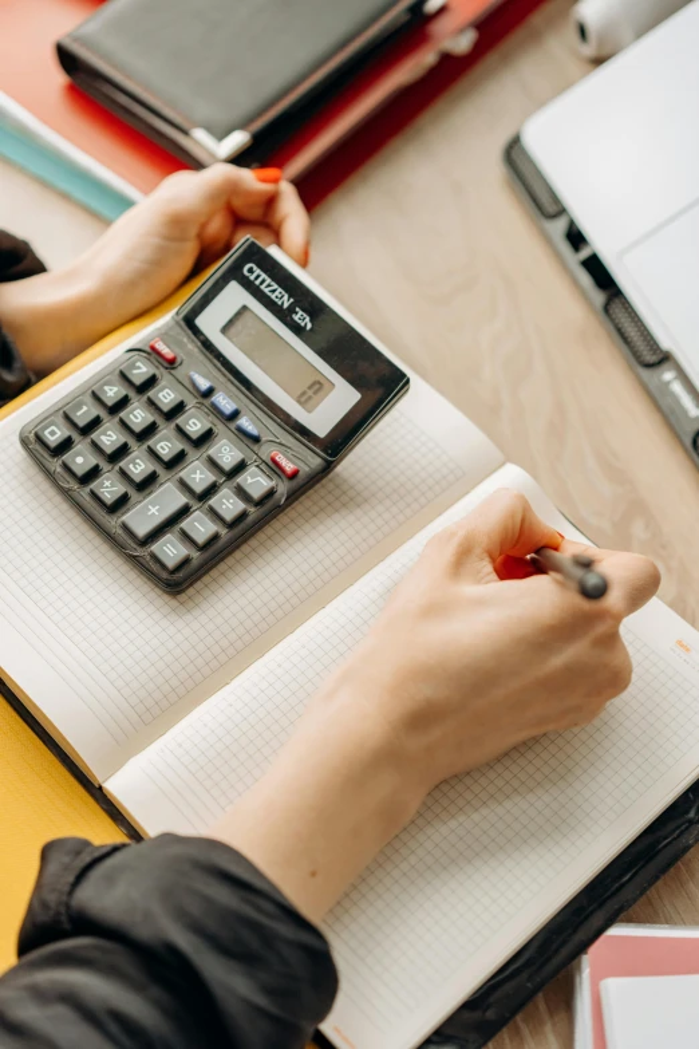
If I'm looking through this camera, how far away is the citizen calculator @ (216, 418)?
A. 0.32 m B. 0.57 m
B.
Verify: the point at (632, 288) has smaller depth from the camera than the point at (488, 800).
A. Yes B. No
B.
In terms of distance to the camera, which is greater: the point at (46, 485) or the point at (423, 350)?
A. the point at (423, 350) B. the point at (46, 485)
A.
The pen @ (572, 571) is how far from the camera?
A. 1.06 m B. 0.50 m
B.
Length of the straight line joining the citizen calculator @ (216, 418) and the pen @ (572, 571)?
A. 0.16 m B. 0.10 m C. 0.25 m
A.
what's the real distance the point at (488, 800) to the point at (46, 485)
A. 0.43 m B. 0.21 m
B.
